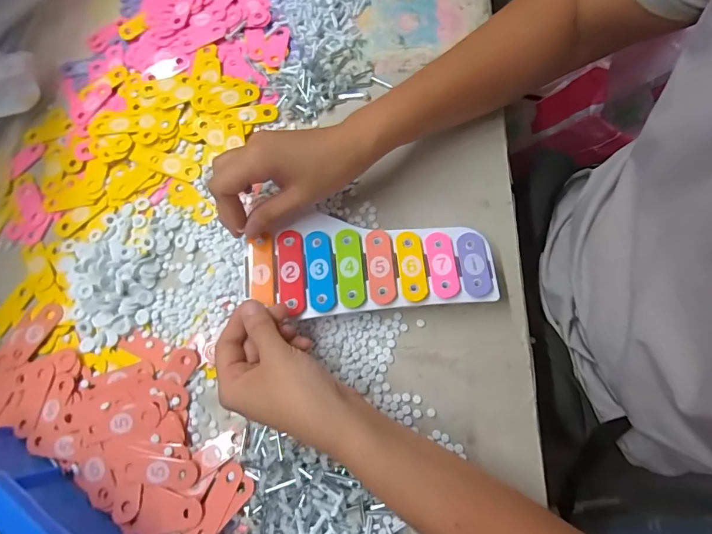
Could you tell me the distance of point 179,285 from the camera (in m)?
0.423

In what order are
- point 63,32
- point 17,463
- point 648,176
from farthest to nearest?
point 63,32
point 17,463
point 648,176

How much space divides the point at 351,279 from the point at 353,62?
0.910 feet

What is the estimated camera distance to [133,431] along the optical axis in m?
0.367

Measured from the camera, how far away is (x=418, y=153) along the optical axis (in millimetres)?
429

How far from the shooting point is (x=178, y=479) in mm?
359

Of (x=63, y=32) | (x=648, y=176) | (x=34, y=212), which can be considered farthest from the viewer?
(x=63, y=32)

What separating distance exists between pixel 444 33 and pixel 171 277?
41.7cm

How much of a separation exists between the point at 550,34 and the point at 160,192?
16.46 inches

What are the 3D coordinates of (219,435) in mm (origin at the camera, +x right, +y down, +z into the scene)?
(-126, 156, 376)

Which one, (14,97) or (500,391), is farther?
(14,97)

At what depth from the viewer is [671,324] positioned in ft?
0.958

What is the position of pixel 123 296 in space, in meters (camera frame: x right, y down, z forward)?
(-0.235, 0.030, 0.414)

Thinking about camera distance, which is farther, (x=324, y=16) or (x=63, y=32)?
(x=63, y=32)

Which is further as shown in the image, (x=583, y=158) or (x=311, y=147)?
(x=583, y=158)

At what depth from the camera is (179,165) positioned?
1.467 feet

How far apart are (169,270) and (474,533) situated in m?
0.363

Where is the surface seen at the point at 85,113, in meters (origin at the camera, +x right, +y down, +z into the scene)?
(-0.322, -0.182, 0.489)

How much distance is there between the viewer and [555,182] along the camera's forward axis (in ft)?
1.562

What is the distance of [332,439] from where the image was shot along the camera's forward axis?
0.277 m

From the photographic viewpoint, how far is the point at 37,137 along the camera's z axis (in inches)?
19.66

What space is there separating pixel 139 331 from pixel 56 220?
17.3 cm

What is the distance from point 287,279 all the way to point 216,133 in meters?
0.201
